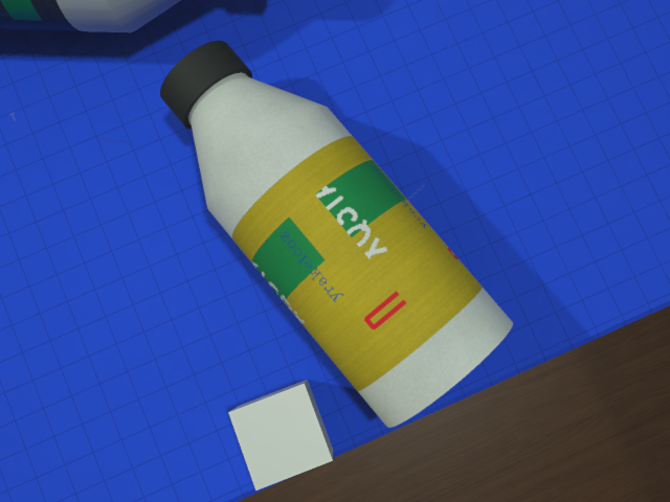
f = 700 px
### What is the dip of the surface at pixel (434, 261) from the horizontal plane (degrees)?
39

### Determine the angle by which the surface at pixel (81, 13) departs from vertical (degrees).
9

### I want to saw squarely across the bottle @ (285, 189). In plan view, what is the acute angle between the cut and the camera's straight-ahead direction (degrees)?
50

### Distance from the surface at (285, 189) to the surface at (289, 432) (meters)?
0.080

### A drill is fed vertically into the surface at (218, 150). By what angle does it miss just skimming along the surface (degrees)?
48

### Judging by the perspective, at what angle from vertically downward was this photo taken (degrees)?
7

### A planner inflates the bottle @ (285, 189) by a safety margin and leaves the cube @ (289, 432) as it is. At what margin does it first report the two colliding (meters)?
0.012

